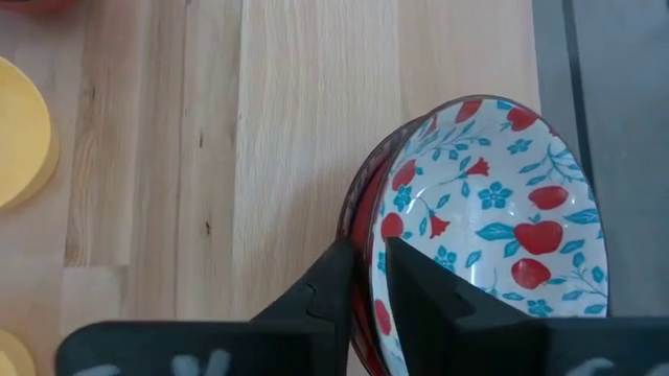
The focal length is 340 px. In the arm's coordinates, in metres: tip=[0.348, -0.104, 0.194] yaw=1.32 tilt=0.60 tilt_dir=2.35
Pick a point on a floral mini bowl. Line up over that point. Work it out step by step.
Floral mini bowl: pixel (486, 202)
Where the gripper would land: (366, 247)
Gap right in the image ≈ 0.079 m
Gap up in the image ≈ 0.020 m
Image right, in the arm's axes = (cos(yaw), sin(yaw)) = (cos(1.32), sin(1.32)) = (0.248, 0.969)
Image up, in the arm's axes = (-sin(yaw), cos(yaw)) = (-0.969, 0.248)
Move = gap right * image right + gap up * image up = 0.079 * (0.248, 0.969) + 0.020 * (-0.969, 0.248) = (0.000, 0.082) m
Goal = tip + move = (0.348, -0.104) + (0.000, 0.082) = (0.348, -0.022) m
Distance to move = sqrt(0.000^2 + 0.082^2) = 0.082 m
Already lined up (within 0.02 m)? 0.082 >= 0.02, so no
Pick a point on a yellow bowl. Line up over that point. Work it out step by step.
Yellow bowl: pixel (28, 140)
Where the gripper would land: (366, 247)
Gap right in the image ≈ -0.186 m
Gap up in the image ≈ 0.077 m
Image right, in the arm's axes = (cos(yaw), sin(yaw)) = (cos(1.32), sin(1.32)) = (0.248, 0.969)
Image up, in the arm's axes = (-sin(yaw), cos(yaw)) = (-0.969, 0.248)
Move = gap right * image right + gap up * image up = -0.186 * (0.248, 0.969) + 0.077 * (-0.969, 0.248) = (-0.121, -0.161) m
Goal = tip + move = (0.348, -0.104) + (-0.121, -0.161) = (0.227, -0.265) m
Distance to move = sqrt((-0.121)^2 + (-0.161)^2) = 0.201 m
Already lined up (within 0.02 m)? 0.201 >= 0.02, so no
